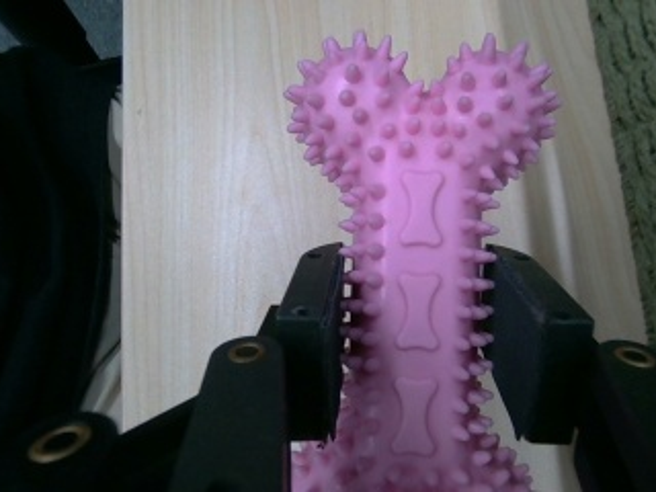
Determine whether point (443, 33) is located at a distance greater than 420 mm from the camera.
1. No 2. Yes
1
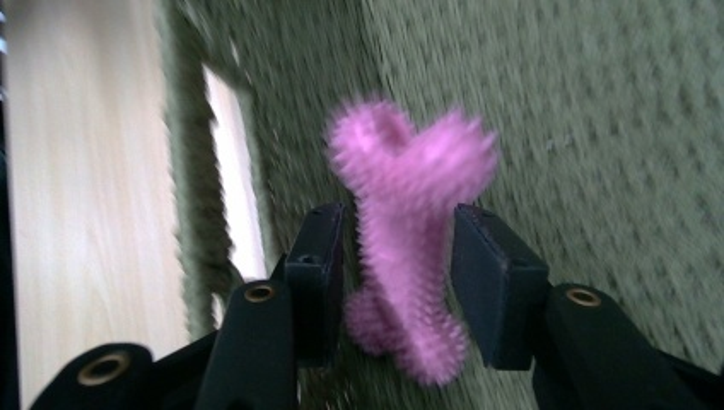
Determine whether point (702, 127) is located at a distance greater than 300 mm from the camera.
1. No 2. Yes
1
